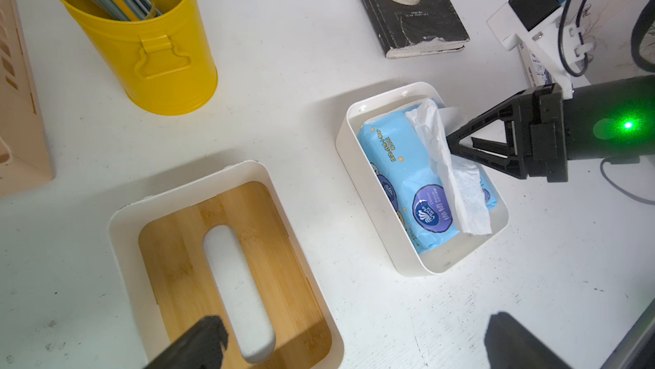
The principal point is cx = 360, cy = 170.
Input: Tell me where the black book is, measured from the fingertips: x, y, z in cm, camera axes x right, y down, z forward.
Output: 9.3, -25.6, 32.8
